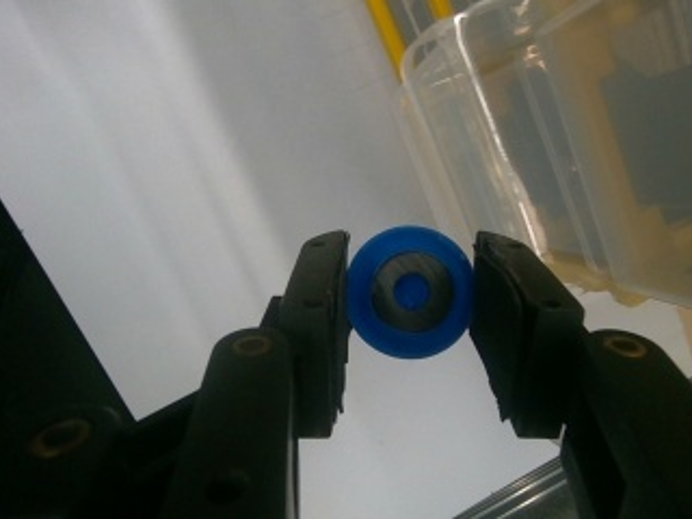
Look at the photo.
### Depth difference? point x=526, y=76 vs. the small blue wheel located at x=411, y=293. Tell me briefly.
12.9 centimetres farther.

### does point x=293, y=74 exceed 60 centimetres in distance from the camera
nope

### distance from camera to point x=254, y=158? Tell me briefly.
Looks like 38.5 centimetres.

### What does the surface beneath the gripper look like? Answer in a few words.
A plain, pale grey-white surface

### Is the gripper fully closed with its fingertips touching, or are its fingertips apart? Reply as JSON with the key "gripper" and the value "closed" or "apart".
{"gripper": "apart"}

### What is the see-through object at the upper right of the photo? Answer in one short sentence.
It is a clear plastic container.

